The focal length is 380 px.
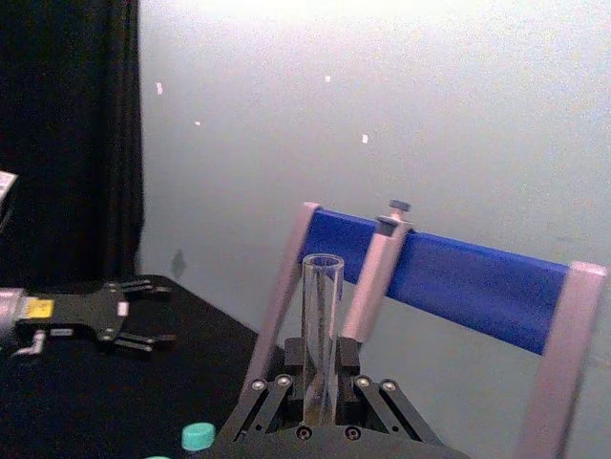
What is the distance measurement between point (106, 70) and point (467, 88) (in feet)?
2.900

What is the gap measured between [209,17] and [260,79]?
220 mm

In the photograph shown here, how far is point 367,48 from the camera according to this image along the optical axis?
0.503 meters

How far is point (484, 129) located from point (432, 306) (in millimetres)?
211

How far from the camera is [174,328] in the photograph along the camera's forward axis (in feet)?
2.223

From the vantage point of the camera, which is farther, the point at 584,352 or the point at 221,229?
the point at 221,229

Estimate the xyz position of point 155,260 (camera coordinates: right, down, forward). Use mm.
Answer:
(-388, 81, 982)

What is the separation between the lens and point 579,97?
0.348m

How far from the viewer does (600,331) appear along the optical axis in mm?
347

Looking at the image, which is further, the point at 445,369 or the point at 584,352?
the point at 445,369

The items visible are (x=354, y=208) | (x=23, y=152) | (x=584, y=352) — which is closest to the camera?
(x=584, y=352)

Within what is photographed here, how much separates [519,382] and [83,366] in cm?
56.3

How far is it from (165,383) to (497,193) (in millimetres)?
483

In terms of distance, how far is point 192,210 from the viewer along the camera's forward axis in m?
0.841

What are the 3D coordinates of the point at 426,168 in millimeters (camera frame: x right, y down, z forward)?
(150, -74, 457)

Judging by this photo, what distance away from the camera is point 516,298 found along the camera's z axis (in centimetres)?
28.7

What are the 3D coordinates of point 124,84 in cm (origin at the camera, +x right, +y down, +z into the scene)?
(-45.5, -36.9, 95.0)

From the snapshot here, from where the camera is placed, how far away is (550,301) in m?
0.271

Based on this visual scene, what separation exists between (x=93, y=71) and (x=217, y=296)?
0.637 meters

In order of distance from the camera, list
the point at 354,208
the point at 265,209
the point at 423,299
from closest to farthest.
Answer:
the point at 423,299 → the point at 354,208 → the point at 265,209

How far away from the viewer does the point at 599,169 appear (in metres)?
0.342

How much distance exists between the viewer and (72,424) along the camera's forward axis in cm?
42.1
